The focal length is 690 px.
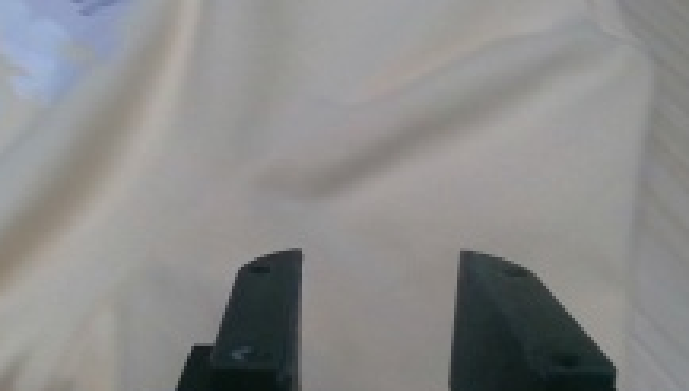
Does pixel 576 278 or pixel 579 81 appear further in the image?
pixel 579 81

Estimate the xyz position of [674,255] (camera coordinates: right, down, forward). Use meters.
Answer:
(0.086, 0.016, 0.183)

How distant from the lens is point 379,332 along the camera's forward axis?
16.2 centimetres

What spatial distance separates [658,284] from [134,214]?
5.24 inches

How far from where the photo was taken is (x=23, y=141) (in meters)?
0.177

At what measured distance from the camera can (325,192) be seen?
17.7 centimetres

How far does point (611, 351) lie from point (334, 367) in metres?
0.067

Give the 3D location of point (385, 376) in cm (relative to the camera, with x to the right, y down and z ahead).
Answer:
(0.9, 4.2, 15.7)

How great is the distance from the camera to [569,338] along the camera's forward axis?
7.9 centimetres

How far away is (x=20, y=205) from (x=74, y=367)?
45 mm

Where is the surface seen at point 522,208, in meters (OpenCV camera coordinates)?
(0.046, 0.004, 0.184)

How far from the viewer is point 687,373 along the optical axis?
6.54 inches

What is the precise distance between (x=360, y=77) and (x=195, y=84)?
4.6 centimetres

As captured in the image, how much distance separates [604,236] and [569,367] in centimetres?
11.9

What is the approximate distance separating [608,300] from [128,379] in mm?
117

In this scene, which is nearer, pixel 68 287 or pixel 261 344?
pixel 261 344

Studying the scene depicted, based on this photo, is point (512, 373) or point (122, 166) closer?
point (512, 373)

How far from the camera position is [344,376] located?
0.156m

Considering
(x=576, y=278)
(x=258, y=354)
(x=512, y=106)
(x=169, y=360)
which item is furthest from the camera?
(x=512, y=106)

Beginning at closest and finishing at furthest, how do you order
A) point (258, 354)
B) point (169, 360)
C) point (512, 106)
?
point (258, 354) → point (169, 360) → point (512, 106)

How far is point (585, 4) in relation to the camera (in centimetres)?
22.4

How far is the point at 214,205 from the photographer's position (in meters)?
0.173

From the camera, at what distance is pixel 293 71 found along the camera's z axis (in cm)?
19.7
